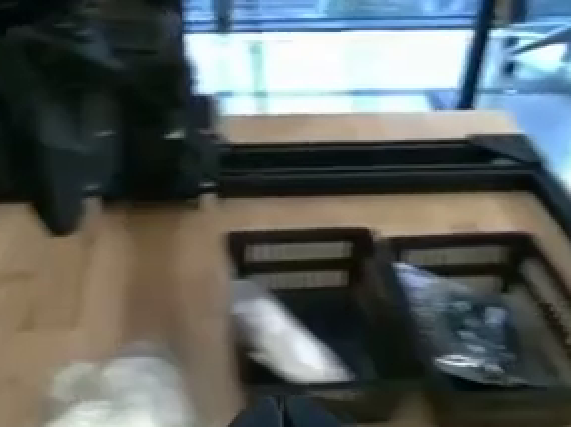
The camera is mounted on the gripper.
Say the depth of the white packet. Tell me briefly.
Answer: About 37.9 cm.
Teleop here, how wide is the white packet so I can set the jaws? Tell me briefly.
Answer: roughly 3.6 cm
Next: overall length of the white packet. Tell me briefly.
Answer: Estimated 7.5 cm.
